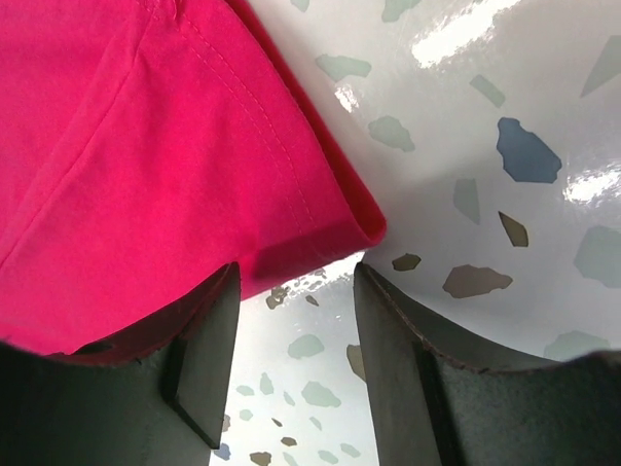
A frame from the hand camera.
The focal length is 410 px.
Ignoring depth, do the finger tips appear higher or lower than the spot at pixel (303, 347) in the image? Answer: Higher.
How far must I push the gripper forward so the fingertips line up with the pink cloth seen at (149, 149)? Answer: 5.4 cm.
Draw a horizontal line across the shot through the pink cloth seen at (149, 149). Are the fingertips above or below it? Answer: Below.
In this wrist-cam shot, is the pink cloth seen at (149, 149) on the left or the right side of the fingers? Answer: Left.
